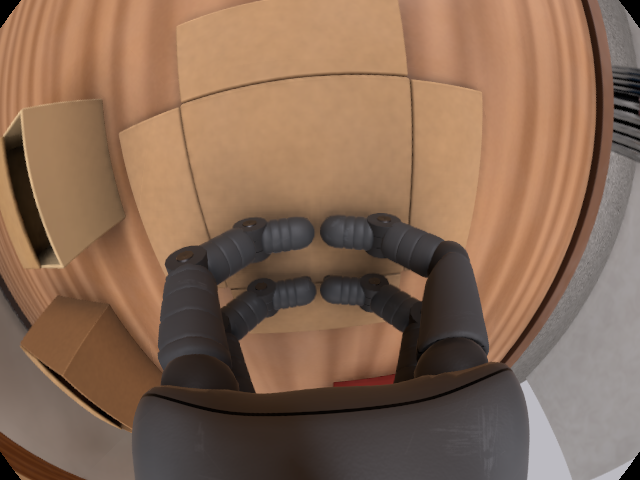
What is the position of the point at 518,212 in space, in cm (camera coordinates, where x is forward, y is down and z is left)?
(12.5, -2.0, -14.6)

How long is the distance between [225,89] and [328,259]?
0.102 metres

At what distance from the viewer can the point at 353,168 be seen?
10.4 cm

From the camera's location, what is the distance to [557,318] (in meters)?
1.895

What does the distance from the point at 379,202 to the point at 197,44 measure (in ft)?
0.396

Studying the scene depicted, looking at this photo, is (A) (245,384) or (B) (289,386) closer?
(A) (245,384)

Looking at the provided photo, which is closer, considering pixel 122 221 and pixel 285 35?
pixel 285 35

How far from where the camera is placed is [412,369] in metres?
0.072

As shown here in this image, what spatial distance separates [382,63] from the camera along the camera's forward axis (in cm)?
8.0

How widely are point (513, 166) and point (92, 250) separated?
1.041 ft

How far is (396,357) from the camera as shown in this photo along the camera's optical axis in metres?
0.194

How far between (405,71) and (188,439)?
136 mm

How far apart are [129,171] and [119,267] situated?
86mm

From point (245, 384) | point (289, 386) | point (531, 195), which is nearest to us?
point (245, 384)

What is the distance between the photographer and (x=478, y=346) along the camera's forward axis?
1.59 inches

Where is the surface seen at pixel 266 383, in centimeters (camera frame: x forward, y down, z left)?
(20.8, 15.2, 5.7)

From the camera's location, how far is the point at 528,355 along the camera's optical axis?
7.542 feet

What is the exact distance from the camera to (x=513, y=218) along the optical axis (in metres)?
0.127

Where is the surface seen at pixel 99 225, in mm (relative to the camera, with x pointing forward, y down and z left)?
(88, -8, 125)

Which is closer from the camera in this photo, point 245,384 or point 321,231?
point 245,384

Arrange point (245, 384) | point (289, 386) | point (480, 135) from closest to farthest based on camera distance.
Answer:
point (245, 384), point (480, 135), point (289, 386)

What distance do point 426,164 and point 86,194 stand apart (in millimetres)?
182

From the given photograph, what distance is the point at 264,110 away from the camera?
89mm
